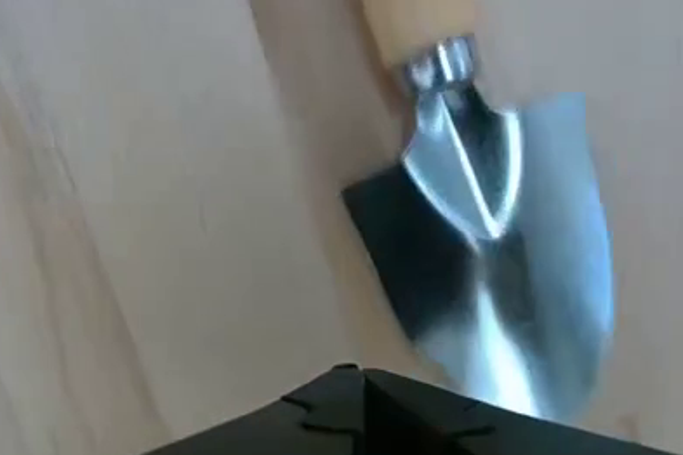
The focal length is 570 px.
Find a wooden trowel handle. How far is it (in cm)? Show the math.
Pixel: (421, 13)
Endpoints: (369, 24), (475, 24)
Size in the image = 475 - 369 = 106 px
Actual size ≈ 2.0 cm
Distance = focal length · actual size / size in the image = 570 · 2.0 / 106 = 10.8 cm
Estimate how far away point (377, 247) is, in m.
0.12
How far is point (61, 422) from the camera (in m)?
0.13
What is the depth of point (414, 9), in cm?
10.3
